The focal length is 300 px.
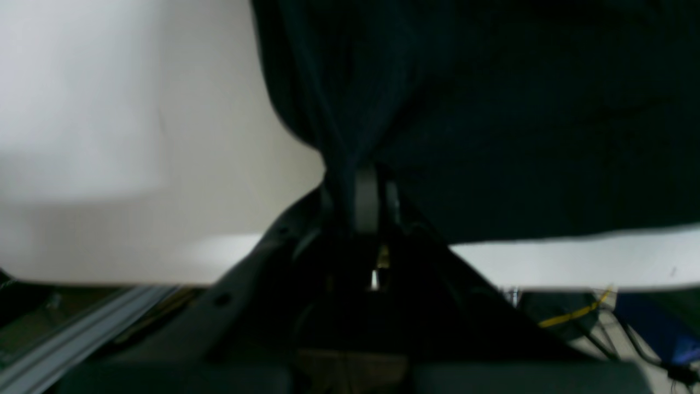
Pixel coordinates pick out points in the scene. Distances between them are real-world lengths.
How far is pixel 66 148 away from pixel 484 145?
27.1 centimetres

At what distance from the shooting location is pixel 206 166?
0.19 meters

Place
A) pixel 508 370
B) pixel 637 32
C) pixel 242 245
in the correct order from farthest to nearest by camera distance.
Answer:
pixel 242 245 > pixel 637 32 > pixel 508 370

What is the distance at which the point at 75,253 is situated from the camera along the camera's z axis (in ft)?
0.73

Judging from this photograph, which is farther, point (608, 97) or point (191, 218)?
point (191, 218)

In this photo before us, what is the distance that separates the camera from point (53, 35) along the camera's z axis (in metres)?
0.19

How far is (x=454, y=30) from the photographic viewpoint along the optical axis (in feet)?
0.47

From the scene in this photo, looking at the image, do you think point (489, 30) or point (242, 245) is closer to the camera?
point (489, 30)

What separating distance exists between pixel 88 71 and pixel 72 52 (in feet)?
0.05

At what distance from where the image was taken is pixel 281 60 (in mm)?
162

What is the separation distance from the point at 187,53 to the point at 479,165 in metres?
0.18

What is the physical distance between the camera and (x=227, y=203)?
19.1cm

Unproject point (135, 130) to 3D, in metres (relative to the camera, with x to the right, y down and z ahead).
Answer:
(-0.143, -0.045, 0.191)

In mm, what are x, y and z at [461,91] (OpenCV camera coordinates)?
(53, -54, 147)

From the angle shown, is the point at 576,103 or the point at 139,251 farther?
the point at 139,251

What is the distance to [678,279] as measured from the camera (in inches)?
6.53

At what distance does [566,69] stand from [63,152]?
31.3cm

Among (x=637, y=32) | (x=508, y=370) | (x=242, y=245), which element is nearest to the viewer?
(x=508, y=370)

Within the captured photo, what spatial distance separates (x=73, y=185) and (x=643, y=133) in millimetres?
350

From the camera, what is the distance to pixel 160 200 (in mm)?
199

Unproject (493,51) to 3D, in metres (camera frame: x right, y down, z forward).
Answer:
(0.067, -0.072, 0.144)

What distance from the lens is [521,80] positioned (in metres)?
0.14

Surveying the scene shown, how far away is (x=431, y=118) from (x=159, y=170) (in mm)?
174
